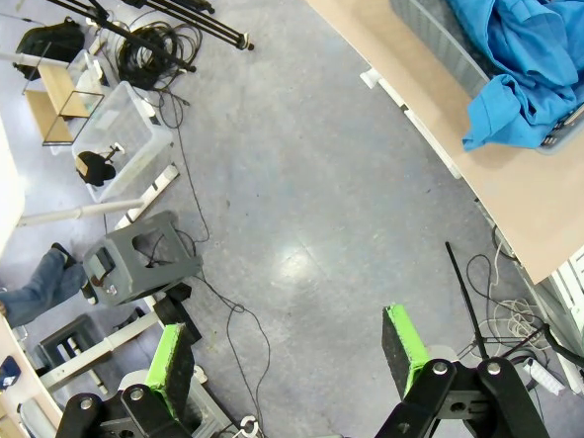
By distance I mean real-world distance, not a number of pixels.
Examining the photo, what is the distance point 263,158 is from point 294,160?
5.46 inches

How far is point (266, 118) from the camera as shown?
4.733ft

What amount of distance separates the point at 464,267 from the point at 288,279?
734 mm

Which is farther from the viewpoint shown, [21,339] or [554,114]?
[21,339]

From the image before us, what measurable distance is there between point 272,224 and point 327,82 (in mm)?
628

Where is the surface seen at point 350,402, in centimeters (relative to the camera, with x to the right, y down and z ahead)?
(27.2, 86.4, 151.4)

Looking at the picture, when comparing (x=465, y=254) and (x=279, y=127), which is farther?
(x=279, y=127)

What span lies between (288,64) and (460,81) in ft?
3.587

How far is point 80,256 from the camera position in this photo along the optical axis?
6.531ft

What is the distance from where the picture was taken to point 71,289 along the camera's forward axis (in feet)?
5.632

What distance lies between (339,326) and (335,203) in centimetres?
52.8

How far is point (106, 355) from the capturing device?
2012 millimetres

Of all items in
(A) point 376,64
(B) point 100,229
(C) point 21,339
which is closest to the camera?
(A) point 376,64

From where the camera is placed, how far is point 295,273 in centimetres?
150.0

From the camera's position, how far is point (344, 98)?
1330 millimetres

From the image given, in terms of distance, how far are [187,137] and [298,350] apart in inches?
43.31

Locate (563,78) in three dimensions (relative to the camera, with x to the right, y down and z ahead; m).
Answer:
(0.314, -0.161, 0.304)

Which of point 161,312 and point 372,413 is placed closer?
point 372,413

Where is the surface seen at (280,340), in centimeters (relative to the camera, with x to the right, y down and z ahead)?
(-5.5, 55.7, 157.5)

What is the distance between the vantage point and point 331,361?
1510mm

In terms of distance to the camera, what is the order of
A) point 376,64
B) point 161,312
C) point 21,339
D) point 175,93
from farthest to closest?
point 21,339 > point 161,312 > point 175,93 > point 376,64

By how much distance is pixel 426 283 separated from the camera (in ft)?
4.373

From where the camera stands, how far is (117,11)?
1639mm
